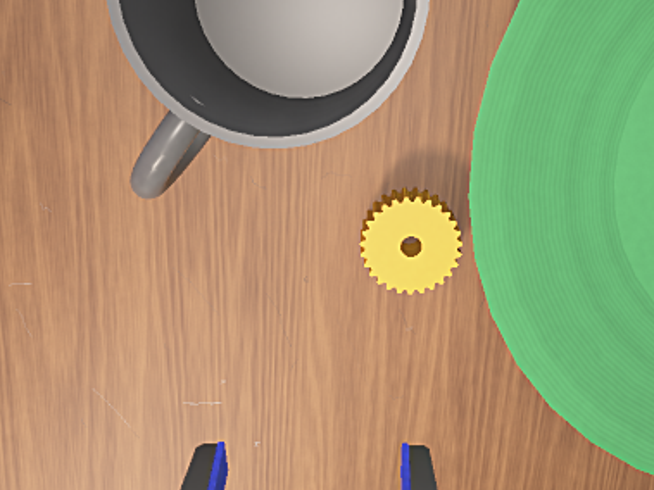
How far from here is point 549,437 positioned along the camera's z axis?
0.322 m

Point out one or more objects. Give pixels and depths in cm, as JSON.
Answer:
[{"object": "gear", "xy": [415, 256], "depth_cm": 28.4}]

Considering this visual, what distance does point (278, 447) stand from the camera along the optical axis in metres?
0.331

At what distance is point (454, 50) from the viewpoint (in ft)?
0.911

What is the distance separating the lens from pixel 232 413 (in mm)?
327

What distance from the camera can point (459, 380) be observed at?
317 millimetres

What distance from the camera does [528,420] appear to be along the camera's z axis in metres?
0.320

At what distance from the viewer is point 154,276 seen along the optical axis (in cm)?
31.0
